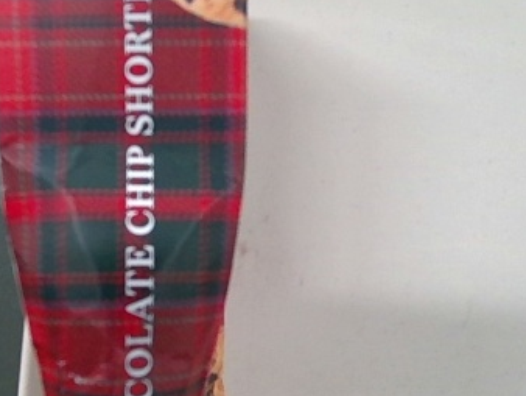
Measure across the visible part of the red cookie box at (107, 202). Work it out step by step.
True size ≈ 2.9 cm
Endpoints: (2, 202), (240, 202)
Apparent size = 240 - 2 = 238 px
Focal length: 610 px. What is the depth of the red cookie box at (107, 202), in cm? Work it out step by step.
Distance = focal length · true size / apparent size = 610 · 2.9 / 238 = 7.4 cm
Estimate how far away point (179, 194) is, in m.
0.073
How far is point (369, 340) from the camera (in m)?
0.206
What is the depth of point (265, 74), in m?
0.201
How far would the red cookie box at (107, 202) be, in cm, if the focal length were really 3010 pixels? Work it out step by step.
Distance = focal length · true size / apparent size = 3010 · 2.9 / 238 = 36.7 cm
